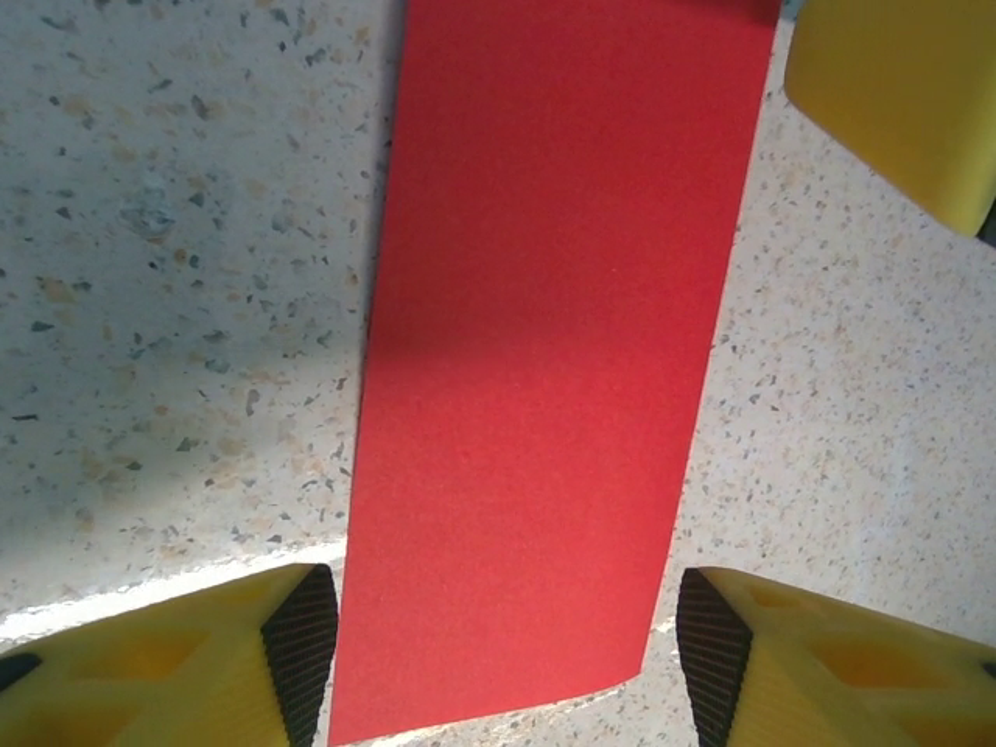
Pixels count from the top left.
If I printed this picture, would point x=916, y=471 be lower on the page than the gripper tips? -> no
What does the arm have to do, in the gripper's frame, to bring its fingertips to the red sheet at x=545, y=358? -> 0.4 inches to the right, 0.4 inches up and 2.6 inches forward
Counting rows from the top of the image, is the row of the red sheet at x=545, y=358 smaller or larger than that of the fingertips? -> smaller
